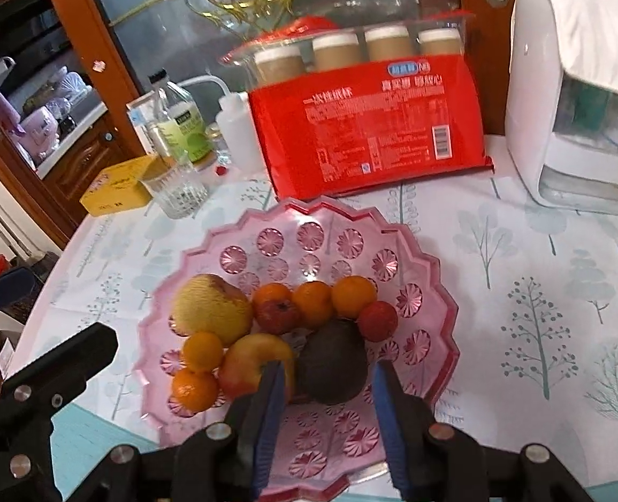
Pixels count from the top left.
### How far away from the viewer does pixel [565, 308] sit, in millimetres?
259 mm

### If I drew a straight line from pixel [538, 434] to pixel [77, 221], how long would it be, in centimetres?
163.3 cm

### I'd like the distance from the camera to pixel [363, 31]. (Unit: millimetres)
326 mm

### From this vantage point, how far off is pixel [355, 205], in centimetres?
41.4 cm

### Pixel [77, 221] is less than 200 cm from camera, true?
yes

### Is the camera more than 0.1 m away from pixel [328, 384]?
yes

